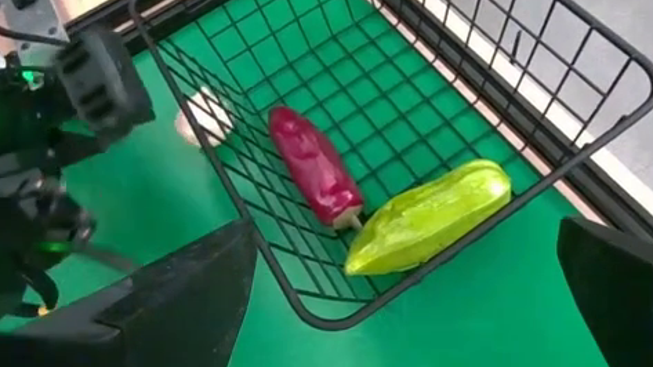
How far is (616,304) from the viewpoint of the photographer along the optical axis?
82 mm

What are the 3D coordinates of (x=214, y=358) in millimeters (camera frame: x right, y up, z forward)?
(-21, -33, 90)

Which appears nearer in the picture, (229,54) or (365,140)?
(365,140)

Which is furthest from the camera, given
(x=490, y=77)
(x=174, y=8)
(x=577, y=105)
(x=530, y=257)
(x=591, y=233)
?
(x=577, y=105)

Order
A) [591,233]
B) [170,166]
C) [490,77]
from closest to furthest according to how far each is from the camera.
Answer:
[591,233]
[490,77]
[170,166]

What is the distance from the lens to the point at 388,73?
411mm

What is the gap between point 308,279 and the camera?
349 mm

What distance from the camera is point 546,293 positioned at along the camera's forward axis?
30.4 cm

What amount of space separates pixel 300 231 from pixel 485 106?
0.19m

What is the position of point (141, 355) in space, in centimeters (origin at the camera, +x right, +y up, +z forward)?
(-2.6, -2.4, 6.7)

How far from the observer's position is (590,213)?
315 mm

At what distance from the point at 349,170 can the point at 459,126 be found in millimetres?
101

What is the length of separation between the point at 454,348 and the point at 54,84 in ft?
1.00

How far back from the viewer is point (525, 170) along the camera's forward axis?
1.121 ft

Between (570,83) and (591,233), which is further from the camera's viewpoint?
(570,83)

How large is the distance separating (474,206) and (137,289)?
9.99 inches

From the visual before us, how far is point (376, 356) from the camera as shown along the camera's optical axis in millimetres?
316

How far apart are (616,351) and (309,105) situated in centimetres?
35.7

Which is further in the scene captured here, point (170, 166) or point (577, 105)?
point (577, 105)

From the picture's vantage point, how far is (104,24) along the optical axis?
0.51m

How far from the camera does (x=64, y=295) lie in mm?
391

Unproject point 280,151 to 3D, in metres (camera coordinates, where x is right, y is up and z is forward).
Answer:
(-0.036, 0.027, 0.371)
